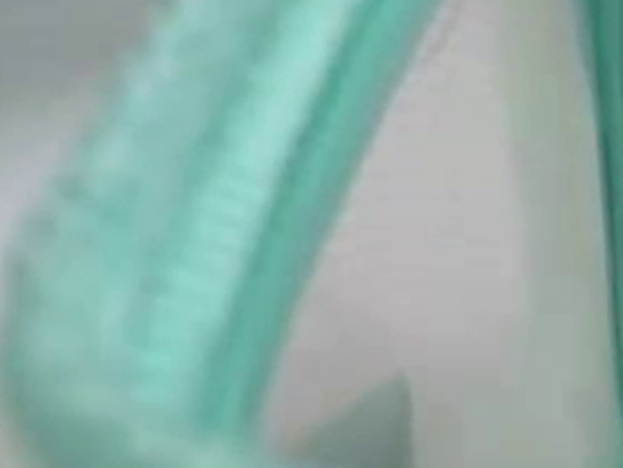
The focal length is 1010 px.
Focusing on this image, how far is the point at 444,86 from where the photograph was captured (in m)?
0.364

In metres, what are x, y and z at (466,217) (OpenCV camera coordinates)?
(0.050, -0.005, 0.328)

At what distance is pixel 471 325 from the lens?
0.930 feet

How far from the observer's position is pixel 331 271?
0.323 metres

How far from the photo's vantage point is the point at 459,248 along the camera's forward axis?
321 mm

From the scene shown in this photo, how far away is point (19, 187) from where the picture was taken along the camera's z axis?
1.165 feet

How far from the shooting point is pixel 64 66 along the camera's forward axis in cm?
39.4

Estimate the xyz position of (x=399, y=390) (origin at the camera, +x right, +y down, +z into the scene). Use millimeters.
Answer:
(17, 31, 201)

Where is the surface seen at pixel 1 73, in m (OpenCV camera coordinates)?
(-0.113, -0.060, 0.398)

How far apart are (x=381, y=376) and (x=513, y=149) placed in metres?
0.150

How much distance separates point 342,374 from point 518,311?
3.9 cm

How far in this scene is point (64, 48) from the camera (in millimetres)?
402

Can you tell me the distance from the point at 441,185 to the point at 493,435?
0.519 feet

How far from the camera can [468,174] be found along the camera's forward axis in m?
0.339

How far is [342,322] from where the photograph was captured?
1.025 feet
